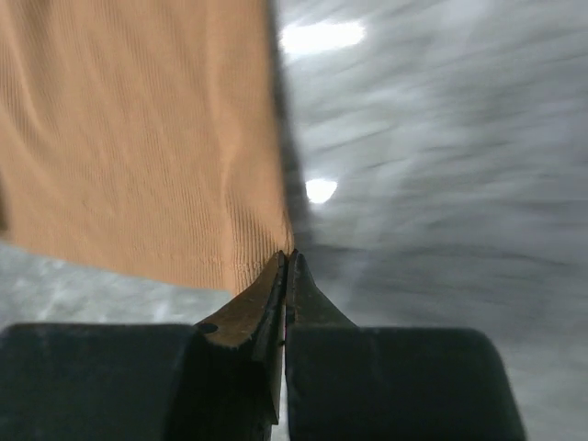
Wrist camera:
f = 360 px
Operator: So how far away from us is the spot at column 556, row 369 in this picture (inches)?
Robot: 5.3 inches
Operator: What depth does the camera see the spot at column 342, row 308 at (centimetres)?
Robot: 15.7 centimetres
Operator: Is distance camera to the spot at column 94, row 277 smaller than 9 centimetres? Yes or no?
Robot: No
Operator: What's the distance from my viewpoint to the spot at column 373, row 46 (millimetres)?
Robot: 119 millimetres
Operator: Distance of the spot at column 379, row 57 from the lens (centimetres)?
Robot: 12.0 centimetres
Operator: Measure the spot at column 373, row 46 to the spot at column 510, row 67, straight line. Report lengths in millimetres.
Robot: 43 millimetres
